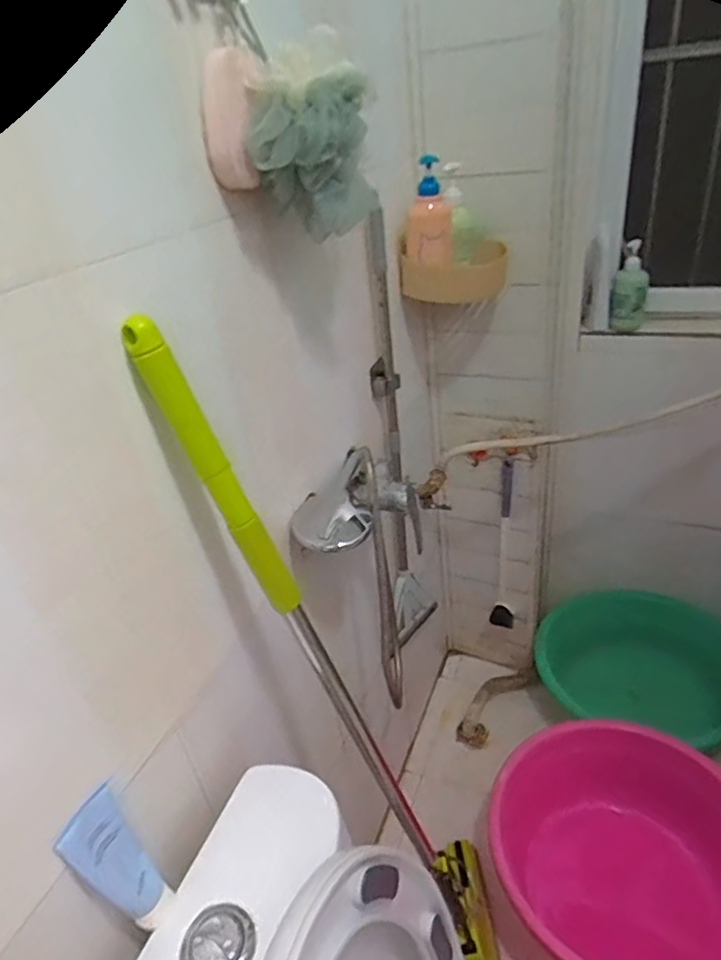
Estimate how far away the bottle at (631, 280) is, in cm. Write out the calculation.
Endpoints: (638, 238), (622, 333)
True size ≈ 20.9 cm
Size in the image = √((638 - 622)² + (333 - 238)²) = 96 px
Focal length ≈ 600 px
Depth = focal length × true size / size in the image = 600 × 20.9 / 96 = 130.6 cm
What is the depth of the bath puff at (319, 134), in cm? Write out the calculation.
Endpoints: (302, 39), (320, 242)
True size ≈ 20.8 cm
Size in the image = √((320 - 302)² + (242 - 39)²) = 204 px
Depth = focal length × true size / size in the image = 600 × 20.8 / 204 = 61.2 cm
